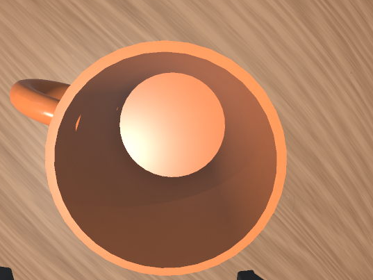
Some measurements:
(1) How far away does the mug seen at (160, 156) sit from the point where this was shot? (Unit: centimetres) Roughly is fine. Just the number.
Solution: 18
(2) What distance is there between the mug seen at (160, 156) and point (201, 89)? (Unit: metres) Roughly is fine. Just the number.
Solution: 0.05
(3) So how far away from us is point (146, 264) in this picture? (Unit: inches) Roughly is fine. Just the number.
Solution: 3
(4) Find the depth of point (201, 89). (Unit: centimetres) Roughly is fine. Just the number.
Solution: 17
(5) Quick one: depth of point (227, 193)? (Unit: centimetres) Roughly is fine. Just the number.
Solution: 12
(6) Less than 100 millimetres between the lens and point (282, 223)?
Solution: no
